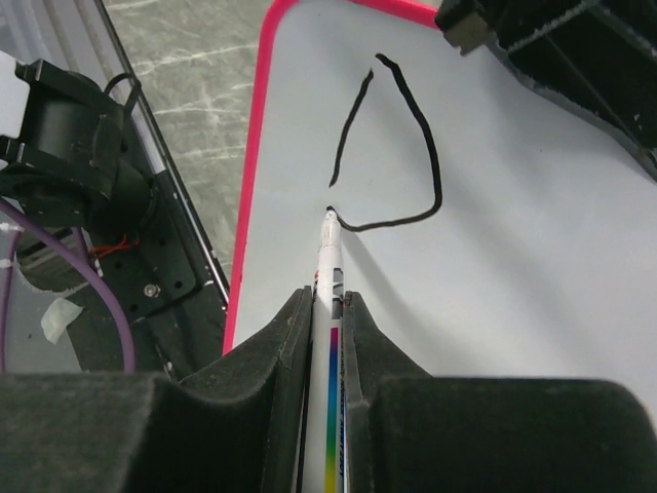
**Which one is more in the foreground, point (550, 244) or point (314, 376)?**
The closer one is point (314, 376).

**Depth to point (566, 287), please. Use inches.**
That's 6.4 inches.

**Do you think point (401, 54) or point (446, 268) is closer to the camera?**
Going with point (401, 54).

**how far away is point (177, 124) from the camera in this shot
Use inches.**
Roughly 16.6 inches from the viewpoint.

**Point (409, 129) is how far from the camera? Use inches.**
It's roughly 6.1 inches from the lens.

